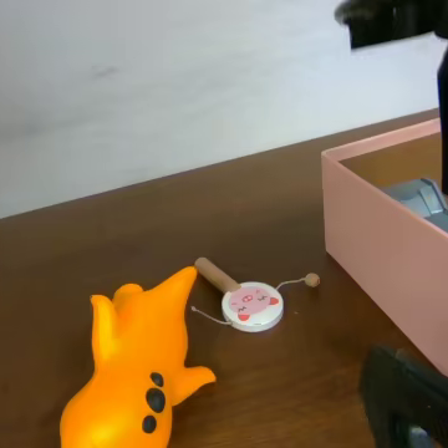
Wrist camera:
[request] The orange animal, relative to the gripper: left side or right side?
[reply] Left
[request] how far ahead along the gripper direction is the orange animal
Use cm.
[reply] Approximately 7.6 cm
